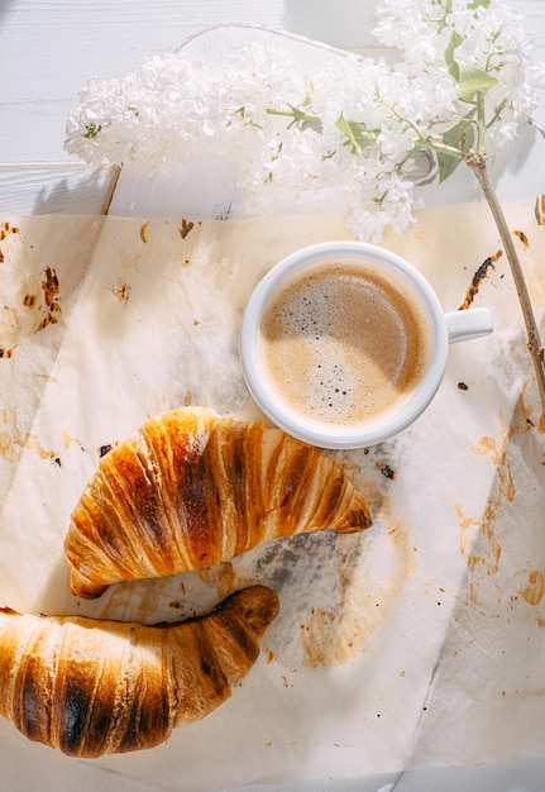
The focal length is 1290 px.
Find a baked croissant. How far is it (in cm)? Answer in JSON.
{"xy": [201, 499], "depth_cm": 54.2}
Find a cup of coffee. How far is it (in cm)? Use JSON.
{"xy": [347, 343], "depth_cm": 54.9}
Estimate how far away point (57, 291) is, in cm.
57.6
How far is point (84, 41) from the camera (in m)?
0.596
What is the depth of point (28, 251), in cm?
57.4
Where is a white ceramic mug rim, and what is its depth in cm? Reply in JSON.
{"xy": [339, 430], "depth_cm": 54.3}
